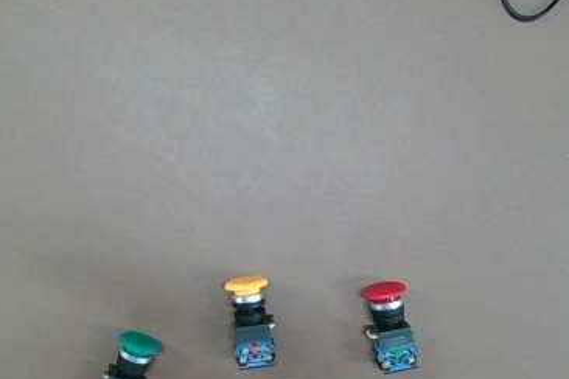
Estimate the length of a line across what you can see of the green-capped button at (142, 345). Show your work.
Physical size ≈ 3.5 cm
Edge pixels: (120, 338), (159, 351)
Apparent size = √((159 − 120)² + (351 − 338)²) = 41 px
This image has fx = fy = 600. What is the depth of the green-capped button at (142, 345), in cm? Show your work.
Distance = focal length × physical size ÷ apparent size = 600 × 3.5 ÷ 41 = 51.2 cm
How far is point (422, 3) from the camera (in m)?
0.52
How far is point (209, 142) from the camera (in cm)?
53.8
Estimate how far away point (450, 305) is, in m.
0.56
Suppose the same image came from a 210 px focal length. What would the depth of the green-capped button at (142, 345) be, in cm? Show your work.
Distance = focal length × physical size ÷ apparent size = 210 × 3.5 ÷ 41 = 17.9 cm
